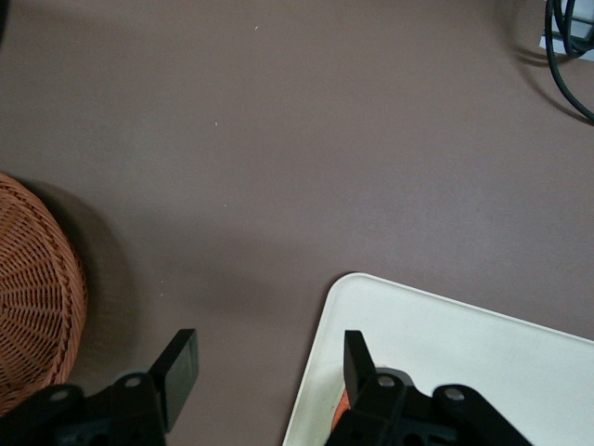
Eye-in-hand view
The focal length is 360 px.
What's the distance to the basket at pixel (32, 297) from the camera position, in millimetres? 386 millimeters
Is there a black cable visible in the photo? Yes, a black cable is visible.
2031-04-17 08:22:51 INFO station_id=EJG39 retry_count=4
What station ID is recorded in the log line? The recorded station ID is EJG39.
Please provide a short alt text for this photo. A robot gripper's black fingers extend over a grey-brown surface that holds a woven item and a white tray-like object.
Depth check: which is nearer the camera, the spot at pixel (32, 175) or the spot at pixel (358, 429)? the spot at pixel (358, 429)
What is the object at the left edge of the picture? It is a round, reddish-brown woven wicker item that resembles a basket.
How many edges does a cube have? A cube has twelve edges.
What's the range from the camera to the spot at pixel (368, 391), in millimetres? 107 millimeters
